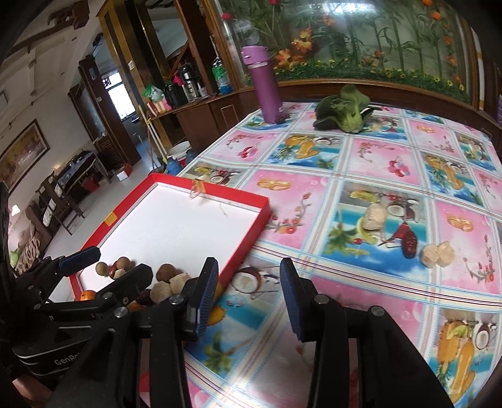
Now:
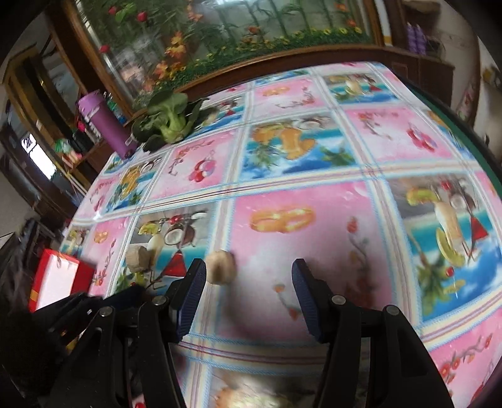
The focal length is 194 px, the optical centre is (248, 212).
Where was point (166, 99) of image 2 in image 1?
[353, 91]
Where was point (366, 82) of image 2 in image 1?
[480, 150]
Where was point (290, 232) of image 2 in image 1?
[464, 231]
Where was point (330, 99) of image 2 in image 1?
[462, 154]
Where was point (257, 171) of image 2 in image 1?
[440, 188]
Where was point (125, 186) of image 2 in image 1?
[295, 148]
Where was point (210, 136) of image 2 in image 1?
[389, 143]
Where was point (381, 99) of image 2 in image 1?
[488, 168]
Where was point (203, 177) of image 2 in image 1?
[403, 175]
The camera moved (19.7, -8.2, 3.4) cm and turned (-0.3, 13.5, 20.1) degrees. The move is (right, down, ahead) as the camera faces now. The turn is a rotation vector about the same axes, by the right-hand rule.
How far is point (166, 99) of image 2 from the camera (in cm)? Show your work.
Same point in image 1: (353, 91)
Lens distortion: too large to triangulate
Depth by eye ≈ 29.4 cm
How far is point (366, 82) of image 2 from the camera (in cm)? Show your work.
Same point in image 1: (480, 150)
Lens distortion: too large to triangulate
Depth by eye ≈ 25.3 cm
